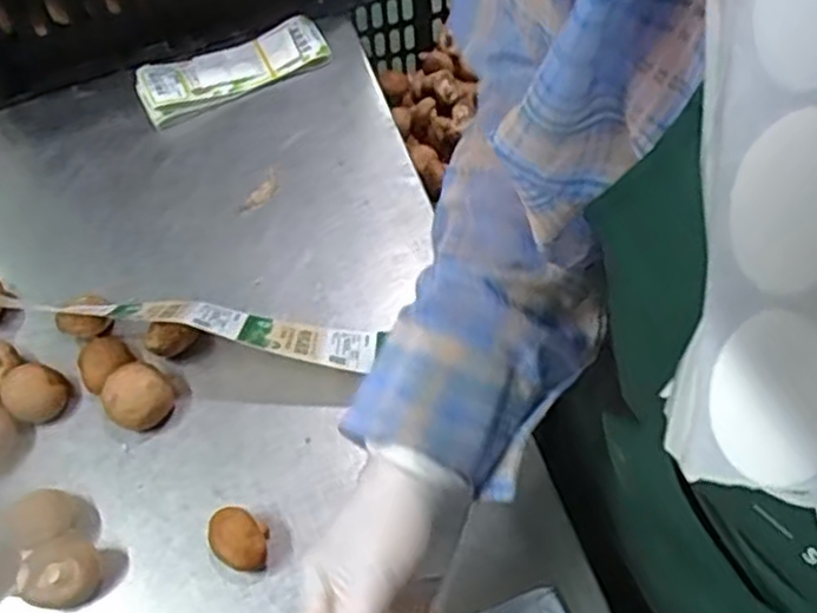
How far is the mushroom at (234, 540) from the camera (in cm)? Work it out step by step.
Edges: (238, 506), (238, 573)
Real size: about 4.2 cm
Size in pixels = 573 - 506 = 67 px
Focal length: about 810 px
Depth = focal length * real size / size in pixels = 810 * 4.2 / 67 = 50.8 cm
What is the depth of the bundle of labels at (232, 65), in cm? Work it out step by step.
Edges: (140, 102), (323, 35)
Real size: about 16.9 cm
Size in pixels = sqrt((323 - 140)^2 + (102 - 35)^2) = 195 px
Depth = focal length * real size / size in pixels = 810 * 16.9 / 195 = 70.2 cm
